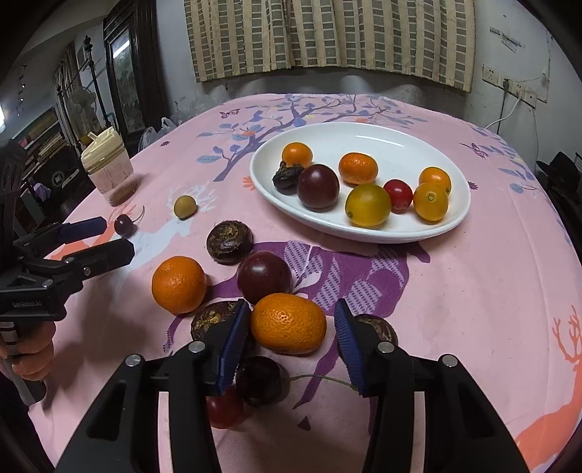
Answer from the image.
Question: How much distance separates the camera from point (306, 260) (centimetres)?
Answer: approx. 18.0cm

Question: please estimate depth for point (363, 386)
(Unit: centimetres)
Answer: approx. 6.5cm

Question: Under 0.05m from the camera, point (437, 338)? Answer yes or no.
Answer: no

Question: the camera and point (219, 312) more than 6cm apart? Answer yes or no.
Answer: yes

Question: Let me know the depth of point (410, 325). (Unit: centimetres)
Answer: approx. 13.3cm

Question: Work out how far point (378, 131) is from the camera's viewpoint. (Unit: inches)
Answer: approx. 11.7in

